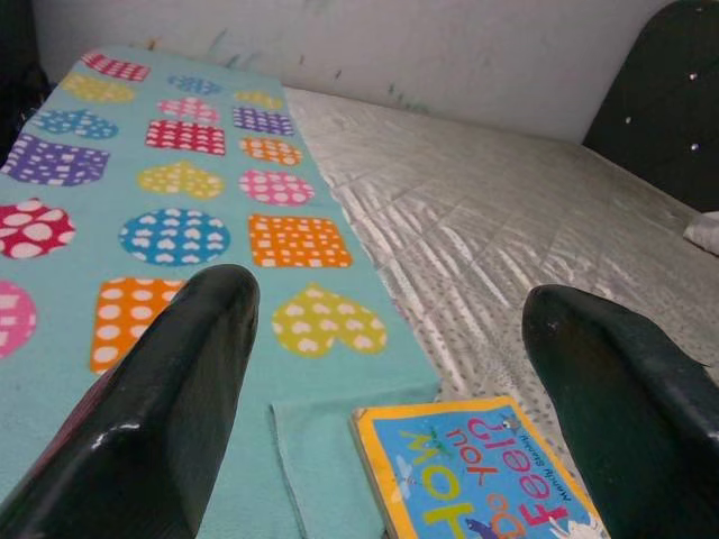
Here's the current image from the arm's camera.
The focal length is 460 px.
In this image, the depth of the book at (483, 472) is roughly 38 cm.
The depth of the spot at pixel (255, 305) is 10 cm.
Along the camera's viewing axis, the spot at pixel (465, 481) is 37 cm out.
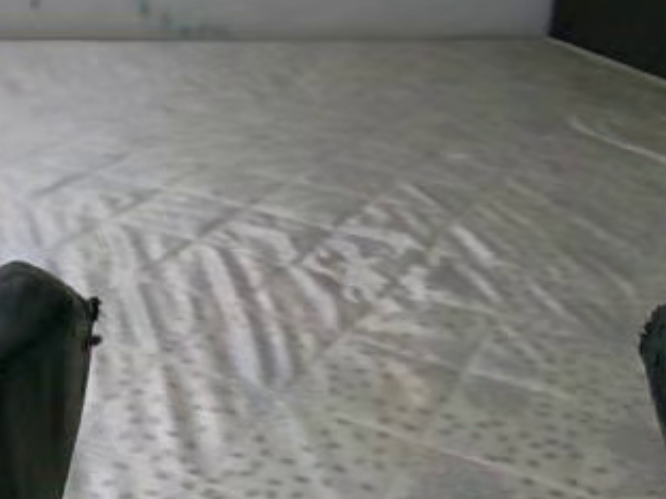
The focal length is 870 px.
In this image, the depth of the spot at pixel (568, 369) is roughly 64 cm.
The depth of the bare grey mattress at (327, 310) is 69 cm.
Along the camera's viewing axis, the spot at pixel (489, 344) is 67 cm out.
